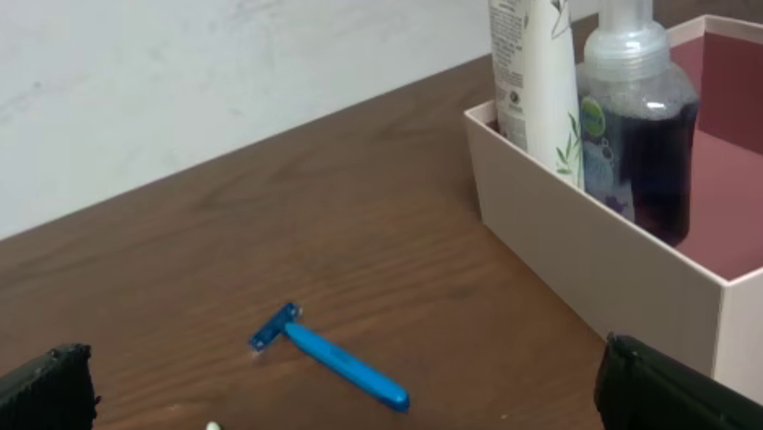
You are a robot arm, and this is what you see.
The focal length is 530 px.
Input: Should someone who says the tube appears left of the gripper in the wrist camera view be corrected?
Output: Yes
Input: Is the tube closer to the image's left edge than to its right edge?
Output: No
